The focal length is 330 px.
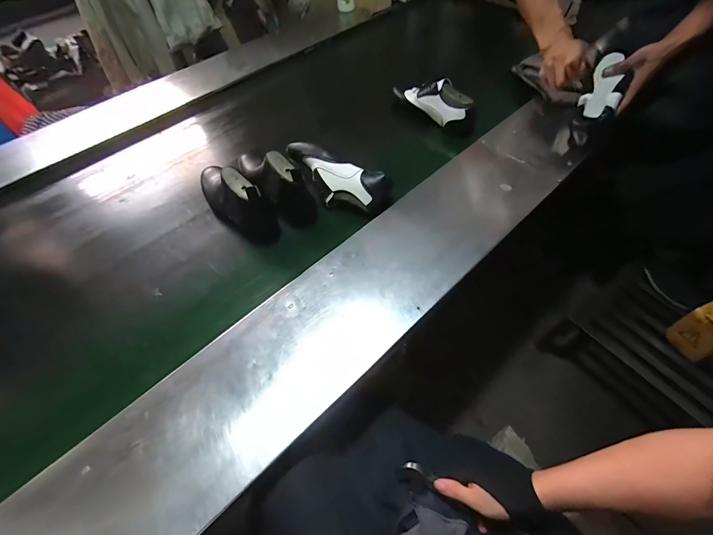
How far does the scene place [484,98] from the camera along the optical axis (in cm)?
159.7

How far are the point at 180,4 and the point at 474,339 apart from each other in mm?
1687

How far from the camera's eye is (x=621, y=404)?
1.116 m

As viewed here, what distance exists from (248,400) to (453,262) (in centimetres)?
42.3

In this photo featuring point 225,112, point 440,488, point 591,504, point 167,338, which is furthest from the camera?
point 225,112

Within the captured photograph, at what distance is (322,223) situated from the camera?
0.737 meters

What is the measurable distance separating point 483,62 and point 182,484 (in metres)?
1.798

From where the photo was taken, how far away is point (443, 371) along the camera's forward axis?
1.252m

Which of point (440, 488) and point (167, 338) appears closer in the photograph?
point (440, 488)

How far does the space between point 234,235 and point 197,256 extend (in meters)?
0.090

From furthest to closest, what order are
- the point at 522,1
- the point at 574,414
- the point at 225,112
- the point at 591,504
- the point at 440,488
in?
the point at 574,414, the point at 225,112, the point at 522,1, the point at 440,488, the point at 591,504

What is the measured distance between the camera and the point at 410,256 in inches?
25.52

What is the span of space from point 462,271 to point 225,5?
1.516 metres

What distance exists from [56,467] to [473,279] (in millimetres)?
1224

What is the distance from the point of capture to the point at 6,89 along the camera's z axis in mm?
1571

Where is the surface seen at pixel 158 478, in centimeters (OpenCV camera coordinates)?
(-27.1, 28.9, 45.3)

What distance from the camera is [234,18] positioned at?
55.23 inches

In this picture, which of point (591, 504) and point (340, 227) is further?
point (340, 227)

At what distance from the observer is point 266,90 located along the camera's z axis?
1365mm

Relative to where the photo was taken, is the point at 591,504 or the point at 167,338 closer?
the point at 591,504

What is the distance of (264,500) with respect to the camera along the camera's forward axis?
522 mm

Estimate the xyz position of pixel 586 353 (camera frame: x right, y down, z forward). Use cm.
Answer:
(81.2, 30.5, 116.8)

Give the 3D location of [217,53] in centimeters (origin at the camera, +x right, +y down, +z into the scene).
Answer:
(-59.9, -92.3, 142.8)
